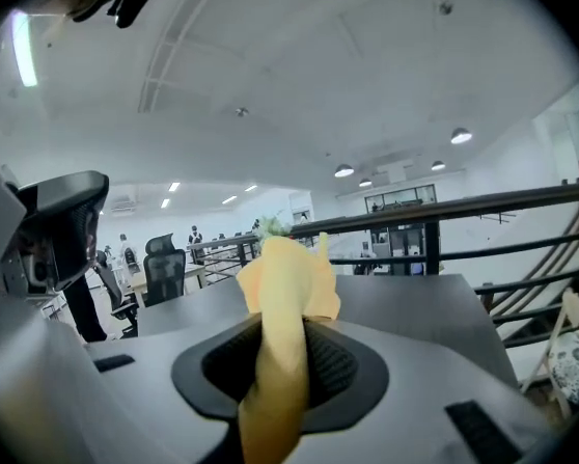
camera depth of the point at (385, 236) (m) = 7.09
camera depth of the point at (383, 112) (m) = 2.86
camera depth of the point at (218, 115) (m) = 2.50
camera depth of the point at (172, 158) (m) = 2.17
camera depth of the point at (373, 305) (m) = 0.43
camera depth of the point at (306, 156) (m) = 4.56
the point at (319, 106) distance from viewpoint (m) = 2.73
